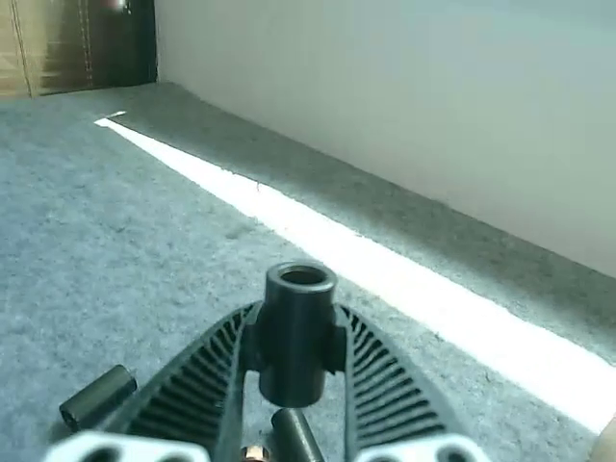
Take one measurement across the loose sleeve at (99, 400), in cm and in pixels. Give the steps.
Actual span ≈ 1.8 cm
Endpoints: (88, 385), (108, 413)
Span in pixels = √((108 − 88)² + (413 − 385)²) = 34 px
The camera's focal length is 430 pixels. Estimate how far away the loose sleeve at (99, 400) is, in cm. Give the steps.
Distance = focal length × actual span / span in pixels = 430 × 1.8 / 34 = 22.8 cm
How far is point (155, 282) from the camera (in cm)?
32.1
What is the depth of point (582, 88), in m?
0.385
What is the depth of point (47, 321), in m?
0.276
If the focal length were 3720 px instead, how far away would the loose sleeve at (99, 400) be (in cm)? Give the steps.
Distance = focal length × actual span / span in pixels = 3720 × 1.8 / 34 = 196.9 cm
